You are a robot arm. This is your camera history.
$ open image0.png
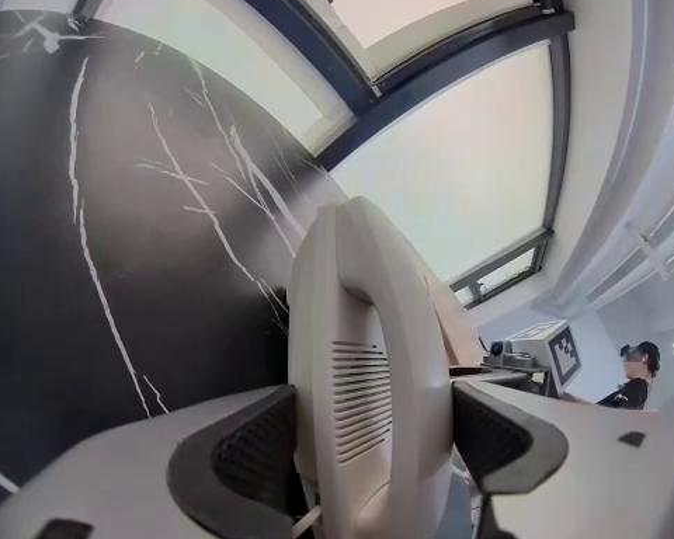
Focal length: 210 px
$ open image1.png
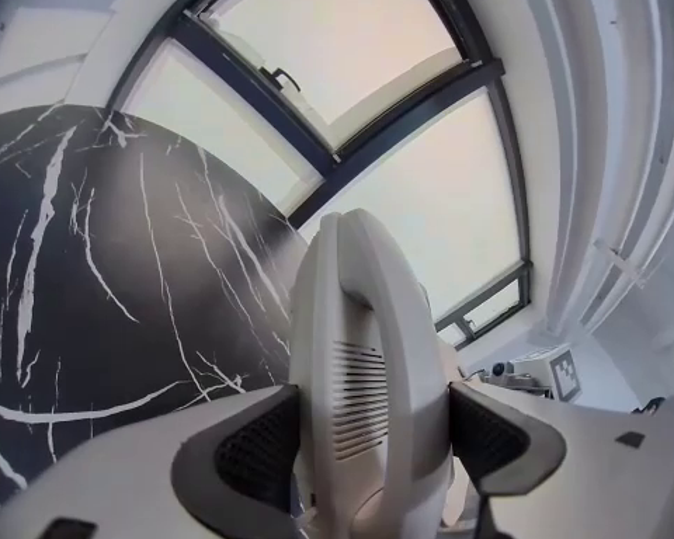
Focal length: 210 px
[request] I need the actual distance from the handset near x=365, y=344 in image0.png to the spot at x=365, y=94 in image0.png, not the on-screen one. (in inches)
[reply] roughly 28.8 in
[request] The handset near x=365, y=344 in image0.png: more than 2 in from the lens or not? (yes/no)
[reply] yes
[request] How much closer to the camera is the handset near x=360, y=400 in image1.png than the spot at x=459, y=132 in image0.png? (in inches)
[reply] 24.3 in
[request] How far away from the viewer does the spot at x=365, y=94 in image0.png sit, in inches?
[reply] roughly 21.7 in
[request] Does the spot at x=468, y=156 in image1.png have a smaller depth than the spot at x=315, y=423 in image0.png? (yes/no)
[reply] no
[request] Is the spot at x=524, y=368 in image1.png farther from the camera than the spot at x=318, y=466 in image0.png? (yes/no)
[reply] yes
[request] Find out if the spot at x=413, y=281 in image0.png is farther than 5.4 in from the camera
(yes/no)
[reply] no
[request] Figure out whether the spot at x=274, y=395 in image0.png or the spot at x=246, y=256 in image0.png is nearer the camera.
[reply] the spot at x=274, y=395 in image0.png
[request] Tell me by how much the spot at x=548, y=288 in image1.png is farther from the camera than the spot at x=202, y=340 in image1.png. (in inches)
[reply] roughly 43.9 in
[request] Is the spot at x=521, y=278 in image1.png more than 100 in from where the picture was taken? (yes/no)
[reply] no
